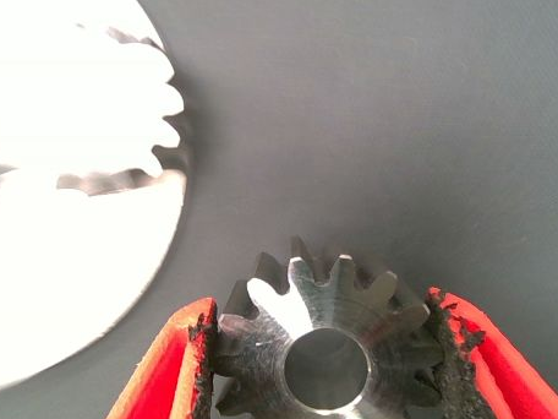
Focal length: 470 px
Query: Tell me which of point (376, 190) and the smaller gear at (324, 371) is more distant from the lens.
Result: point (376, 190)
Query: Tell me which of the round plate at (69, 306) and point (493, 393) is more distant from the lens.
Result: the round plate at (69, 306)
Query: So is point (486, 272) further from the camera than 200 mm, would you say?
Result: no
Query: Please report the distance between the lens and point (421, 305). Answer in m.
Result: 0.084 m
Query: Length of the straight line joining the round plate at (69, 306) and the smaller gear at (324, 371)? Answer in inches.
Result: 3.5 in
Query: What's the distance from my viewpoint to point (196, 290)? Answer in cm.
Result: 14.5 cm
